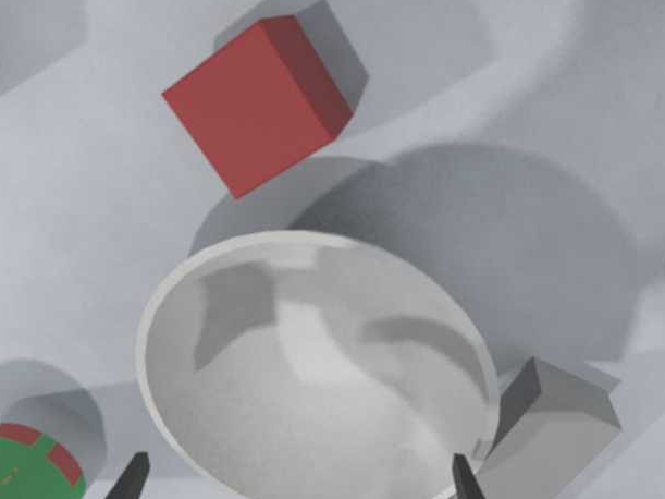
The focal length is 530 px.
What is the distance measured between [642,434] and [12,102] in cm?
23.0

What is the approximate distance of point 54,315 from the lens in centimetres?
20.1

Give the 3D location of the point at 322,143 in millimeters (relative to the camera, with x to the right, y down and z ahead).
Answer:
(-2, -24, 122)

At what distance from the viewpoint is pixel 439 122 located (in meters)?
0.145

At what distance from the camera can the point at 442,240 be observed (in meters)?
0.159

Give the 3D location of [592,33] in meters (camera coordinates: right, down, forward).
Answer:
(0.063, -0.053, 0.129)

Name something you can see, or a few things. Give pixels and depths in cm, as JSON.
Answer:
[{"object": "bowl", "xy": [317, 377], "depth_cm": 18.5}, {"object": "block", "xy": [536, 448], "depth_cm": 16.3}, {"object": "cube", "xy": [260, 104], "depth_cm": 12.1}]

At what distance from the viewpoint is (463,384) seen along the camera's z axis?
0.157 metres

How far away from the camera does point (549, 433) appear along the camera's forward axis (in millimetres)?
160

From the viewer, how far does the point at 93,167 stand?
171 mm

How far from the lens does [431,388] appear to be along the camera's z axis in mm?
171

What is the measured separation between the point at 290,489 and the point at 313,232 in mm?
101

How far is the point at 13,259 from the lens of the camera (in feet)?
0.633

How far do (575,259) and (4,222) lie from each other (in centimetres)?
18.8

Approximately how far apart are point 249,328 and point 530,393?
0.305 feet
